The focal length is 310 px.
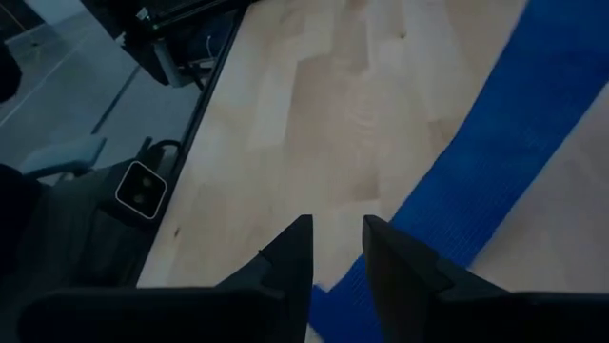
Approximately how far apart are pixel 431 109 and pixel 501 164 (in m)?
0.08

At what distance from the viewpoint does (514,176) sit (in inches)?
7.68

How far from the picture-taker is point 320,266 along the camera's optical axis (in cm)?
20.7

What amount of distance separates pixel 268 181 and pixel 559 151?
0.21 metres

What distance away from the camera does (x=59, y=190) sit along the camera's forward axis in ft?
1.91

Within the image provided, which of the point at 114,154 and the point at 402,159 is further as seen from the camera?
the point at 114,154

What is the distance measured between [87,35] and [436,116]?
16.133 ft

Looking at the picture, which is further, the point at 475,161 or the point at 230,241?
the point at 230,241

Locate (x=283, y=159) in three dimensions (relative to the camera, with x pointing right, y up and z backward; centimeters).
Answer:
(-2.2, 1.2, -28.3)

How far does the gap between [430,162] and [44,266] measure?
0.59 m

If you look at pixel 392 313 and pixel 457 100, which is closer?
pixel 392 313

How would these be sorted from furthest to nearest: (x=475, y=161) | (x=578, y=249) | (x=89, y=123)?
(x=89, y=123) → (x=475, y=161) → (x=578, y=249)

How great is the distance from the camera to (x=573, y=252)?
162 mm

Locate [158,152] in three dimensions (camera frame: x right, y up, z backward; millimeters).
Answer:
(-151, 20, -311)

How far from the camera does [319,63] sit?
1.173 ft

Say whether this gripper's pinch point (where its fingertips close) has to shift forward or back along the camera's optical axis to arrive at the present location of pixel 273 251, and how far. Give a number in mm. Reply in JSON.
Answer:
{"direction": "back", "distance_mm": 34}

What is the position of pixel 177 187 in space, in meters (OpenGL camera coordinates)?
(-0.131, -0.014, -0.309)

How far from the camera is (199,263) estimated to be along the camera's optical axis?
0.796 ft

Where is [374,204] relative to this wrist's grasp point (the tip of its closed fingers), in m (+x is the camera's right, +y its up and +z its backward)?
(0.037, -0.004, -0.112)

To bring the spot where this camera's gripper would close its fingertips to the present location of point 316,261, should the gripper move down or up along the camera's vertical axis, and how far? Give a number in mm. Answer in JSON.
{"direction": "down", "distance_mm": 42}

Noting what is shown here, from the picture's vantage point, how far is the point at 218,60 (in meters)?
0.46

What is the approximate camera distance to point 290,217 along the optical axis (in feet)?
0.79

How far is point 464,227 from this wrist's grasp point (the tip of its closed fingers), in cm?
11.6

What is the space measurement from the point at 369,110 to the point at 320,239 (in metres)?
0.13

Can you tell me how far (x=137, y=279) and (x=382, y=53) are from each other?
31.6 cm

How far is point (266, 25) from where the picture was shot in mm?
471

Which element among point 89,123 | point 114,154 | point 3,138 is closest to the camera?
point 114,154
